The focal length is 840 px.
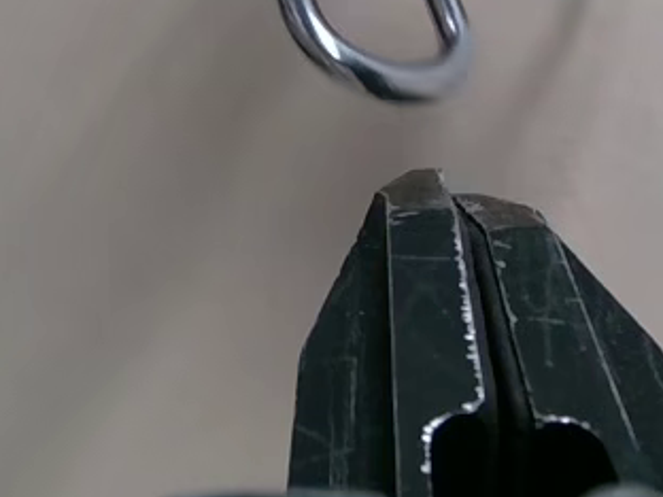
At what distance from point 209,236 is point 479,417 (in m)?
0.149

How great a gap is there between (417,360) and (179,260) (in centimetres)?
14.3

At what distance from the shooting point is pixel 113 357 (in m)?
0.192

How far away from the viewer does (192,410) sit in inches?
7.38

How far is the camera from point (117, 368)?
19.1 cm

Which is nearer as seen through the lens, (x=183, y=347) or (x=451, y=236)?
(x=451, y=236)

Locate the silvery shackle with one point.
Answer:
(396,79)

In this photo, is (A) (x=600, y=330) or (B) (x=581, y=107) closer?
(A) (x=600, y=330)

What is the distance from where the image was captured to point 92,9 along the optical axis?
0.235 metres

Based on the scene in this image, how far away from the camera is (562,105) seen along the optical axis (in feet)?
0.722

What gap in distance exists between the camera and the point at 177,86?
224 mm

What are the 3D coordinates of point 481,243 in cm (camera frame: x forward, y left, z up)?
(7.9, -1.4, 0.1)

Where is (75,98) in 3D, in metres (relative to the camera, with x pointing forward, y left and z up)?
(0.222, 0.067, 0.040)

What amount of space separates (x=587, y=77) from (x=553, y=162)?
0.030 meters

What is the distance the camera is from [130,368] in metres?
0.191

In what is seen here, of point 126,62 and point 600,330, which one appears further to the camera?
point 126,62

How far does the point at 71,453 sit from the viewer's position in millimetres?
183
